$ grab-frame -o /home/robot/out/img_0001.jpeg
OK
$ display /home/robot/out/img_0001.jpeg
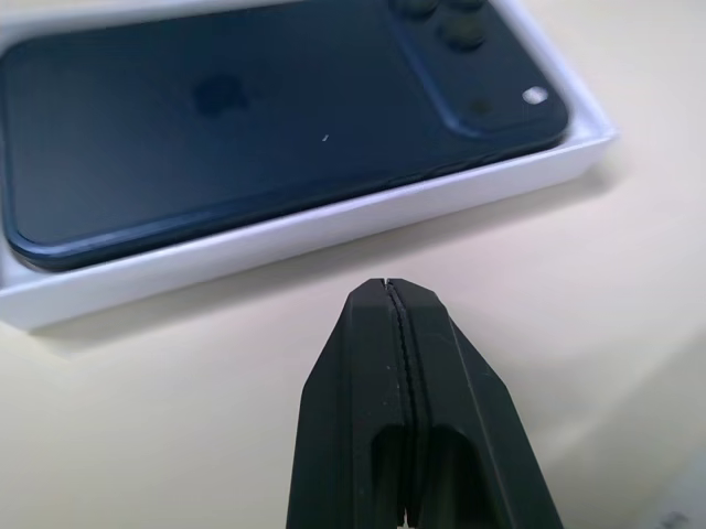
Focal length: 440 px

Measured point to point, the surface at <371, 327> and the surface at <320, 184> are 5.0 cm apart.
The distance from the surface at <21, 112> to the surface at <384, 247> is 10.4 cm.
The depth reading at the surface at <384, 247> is 12.5 cm.
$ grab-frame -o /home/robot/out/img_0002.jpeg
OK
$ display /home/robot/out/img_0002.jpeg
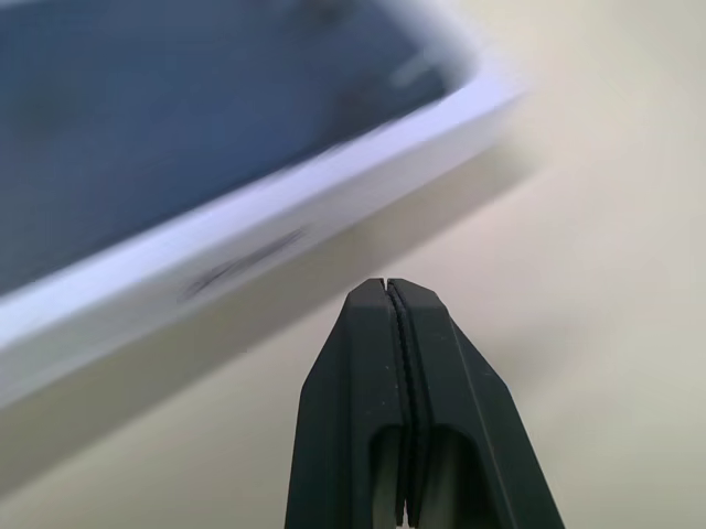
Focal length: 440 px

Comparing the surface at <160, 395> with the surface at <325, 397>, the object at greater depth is the surface at <160, 395>.
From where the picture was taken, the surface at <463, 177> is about 13.4 cm away.
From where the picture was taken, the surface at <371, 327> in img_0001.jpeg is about 7.3 cm away.
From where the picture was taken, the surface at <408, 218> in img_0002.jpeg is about 12.7 cm away.
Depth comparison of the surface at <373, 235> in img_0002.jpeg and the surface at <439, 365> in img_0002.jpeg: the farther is the surface at <373, 235> in img_0002.jpeg.
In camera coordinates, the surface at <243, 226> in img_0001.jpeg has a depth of 10.7 cm.
